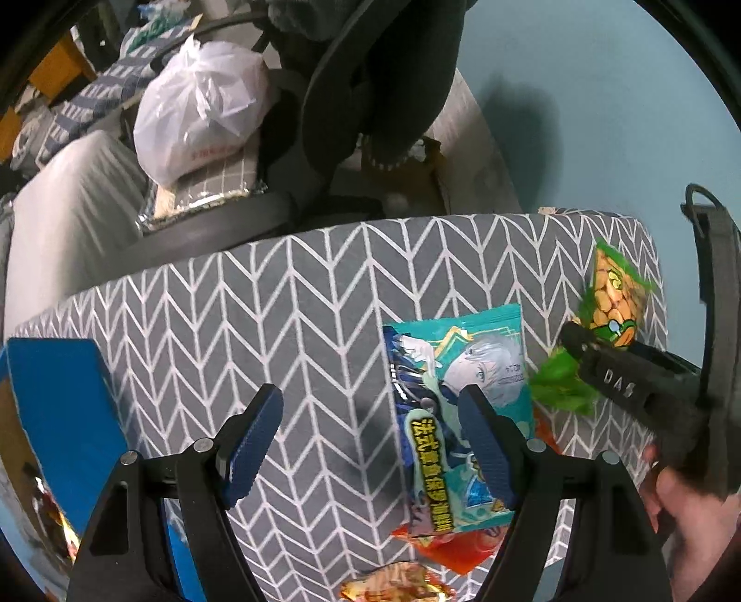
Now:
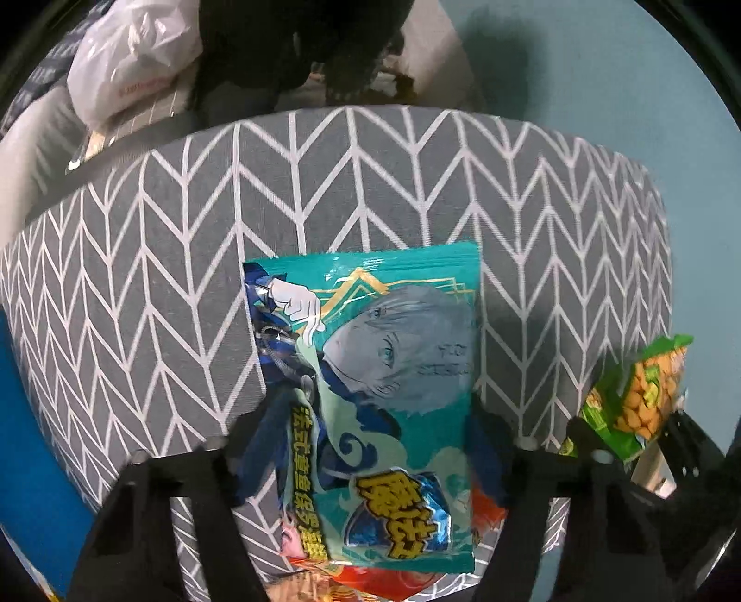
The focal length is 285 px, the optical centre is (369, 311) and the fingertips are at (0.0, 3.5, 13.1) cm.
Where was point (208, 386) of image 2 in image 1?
[349, 410]
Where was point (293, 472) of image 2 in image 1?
[421, 466]
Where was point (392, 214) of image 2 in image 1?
[470, 294]
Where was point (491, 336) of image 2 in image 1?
[529, 365]
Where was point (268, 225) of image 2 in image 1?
[396, 302]
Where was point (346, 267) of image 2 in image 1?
[446, 327]
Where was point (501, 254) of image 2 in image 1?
[534, 313]
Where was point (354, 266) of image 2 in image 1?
[451, 325]
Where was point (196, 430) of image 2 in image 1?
[333, 444]
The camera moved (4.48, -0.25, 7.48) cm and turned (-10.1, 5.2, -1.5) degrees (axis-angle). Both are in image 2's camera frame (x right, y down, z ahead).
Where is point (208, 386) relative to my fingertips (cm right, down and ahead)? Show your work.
Match in image 1: (349, 410)
Lens distortion: too large to triangulate
Depth ≈ 11.6 cm
Right of the camera ≈ -7.6 cm
Down from the camera ≈ 3.5 cm
Offset = (right, down, depth) - fingertips = (-7.6, 3.5, 11.6) - (0.0, 3.5, 13.1) = (-7.6, 0.0, -1.5) cm
Between the fingers? no
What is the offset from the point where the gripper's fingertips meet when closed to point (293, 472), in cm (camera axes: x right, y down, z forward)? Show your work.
Match in image 1: (421, 466)
Lens distortion: too large to triangulate
Depth ≈ 9.5 cm
Right of the camera ≈ -2.9 cm
Down from the camera ≈ 6.3 cm
Offset = (right, down, depth) - fingertips = (-2.9, 6.3, 9.5) - (0.0, 3.5, 13.1) = (-2.9, 2.8, -3.6) cm
Between the fingers? maybe
